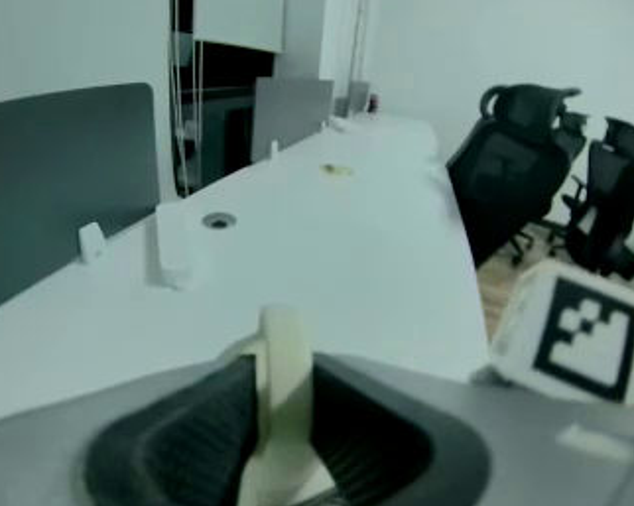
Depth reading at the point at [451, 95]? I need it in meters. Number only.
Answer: 2.294
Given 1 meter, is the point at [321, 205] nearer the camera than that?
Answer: yep
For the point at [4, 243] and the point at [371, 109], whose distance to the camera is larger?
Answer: point at [371, 109]
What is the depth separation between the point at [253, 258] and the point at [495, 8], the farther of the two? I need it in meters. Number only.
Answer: 1.346
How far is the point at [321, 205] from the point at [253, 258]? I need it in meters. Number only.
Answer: 0.267
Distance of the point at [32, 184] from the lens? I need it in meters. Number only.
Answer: 0.261
